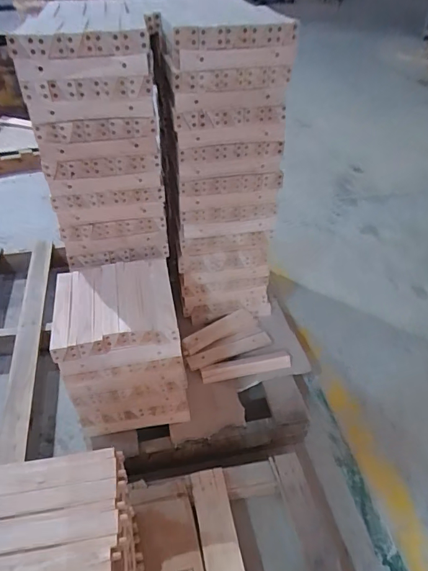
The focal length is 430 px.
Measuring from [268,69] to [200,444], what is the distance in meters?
0.84

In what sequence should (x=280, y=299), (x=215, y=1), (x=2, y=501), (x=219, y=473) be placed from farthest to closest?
(x=280, y=299) > (x=215, y=1) > (x=219, y=473) > (x=2, y=501)

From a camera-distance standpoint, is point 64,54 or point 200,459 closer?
point 64,54

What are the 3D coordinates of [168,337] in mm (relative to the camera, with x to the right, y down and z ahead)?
(-94, 107, 881)

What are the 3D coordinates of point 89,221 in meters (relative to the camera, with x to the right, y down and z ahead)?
(-0.305, -0.157, 1.054)

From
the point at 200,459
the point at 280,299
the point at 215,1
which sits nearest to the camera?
the point at 200,459

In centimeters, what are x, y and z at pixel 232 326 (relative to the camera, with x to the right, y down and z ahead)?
(5.3, 11.8, 124.4)

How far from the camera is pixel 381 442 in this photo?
1118 millimetres

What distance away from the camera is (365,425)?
3.786ft

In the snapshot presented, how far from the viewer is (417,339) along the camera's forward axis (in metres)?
1.35

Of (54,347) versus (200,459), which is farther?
(200,459)

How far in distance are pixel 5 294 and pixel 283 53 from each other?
56.54 inches

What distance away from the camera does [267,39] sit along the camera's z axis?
833mm

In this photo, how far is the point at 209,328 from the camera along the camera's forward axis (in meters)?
1.22

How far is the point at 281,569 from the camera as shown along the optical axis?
87.6 centimetres

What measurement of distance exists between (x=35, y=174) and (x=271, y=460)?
2.22 m

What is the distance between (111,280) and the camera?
3.465 ft

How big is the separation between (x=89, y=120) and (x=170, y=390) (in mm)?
618

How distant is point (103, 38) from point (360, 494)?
115.0 centimetres

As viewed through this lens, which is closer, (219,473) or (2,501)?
(2,501)

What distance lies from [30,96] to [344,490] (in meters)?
1.14

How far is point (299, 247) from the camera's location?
1.77m

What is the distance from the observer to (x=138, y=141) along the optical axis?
94.6cm
